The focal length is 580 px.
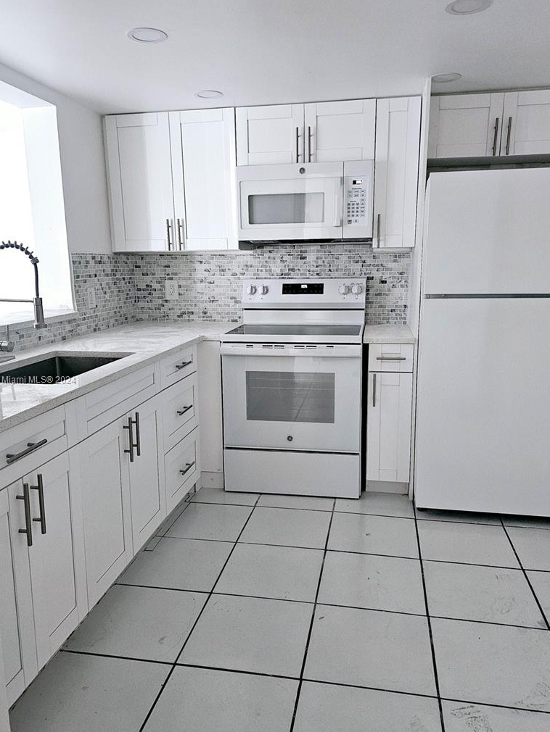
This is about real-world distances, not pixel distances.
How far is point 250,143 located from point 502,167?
1.45 meters

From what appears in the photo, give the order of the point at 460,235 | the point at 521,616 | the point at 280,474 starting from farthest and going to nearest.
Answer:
the point at 280,474, the point at 460,235, the point at 521,616

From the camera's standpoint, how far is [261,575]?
7.90ft

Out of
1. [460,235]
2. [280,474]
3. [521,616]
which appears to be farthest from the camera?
[280,474]

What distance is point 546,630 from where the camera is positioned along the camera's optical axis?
6.70ft

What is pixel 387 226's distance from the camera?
3240 millimetres

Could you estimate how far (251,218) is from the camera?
3.33 metres

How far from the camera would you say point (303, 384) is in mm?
3106

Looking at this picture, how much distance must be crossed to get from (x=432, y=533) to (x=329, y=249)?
1.78 metres

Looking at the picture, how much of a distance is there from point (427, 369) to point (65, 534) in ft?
5.92

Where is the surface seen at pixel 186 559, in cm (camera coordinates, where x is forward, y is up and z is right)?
(255, -86, -39)

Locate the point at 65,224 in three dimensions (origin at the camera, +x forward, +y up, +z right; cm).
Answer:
(304, 74, -110)

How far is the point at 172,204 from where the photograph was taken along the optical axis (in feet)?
11.3

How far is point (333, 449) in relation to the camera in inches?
124

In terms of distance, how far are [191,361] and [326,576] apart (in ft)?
4.26

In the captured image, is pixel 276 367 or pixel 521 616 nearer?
pixel 521 616

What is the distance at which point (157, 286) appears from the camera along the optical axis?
3862mm

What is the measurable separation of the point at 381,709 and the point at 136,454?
1.29m

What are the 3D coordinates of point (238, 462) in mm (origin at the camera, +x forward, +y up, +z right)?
(3245, -546, -206)

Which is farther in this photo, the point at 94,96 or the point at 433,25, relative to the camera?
the point at 94,96

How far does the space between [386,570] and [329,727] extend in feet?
2.94

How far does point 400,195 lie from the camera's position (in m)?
3.19

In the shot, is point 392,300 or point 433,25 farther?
point 392,300
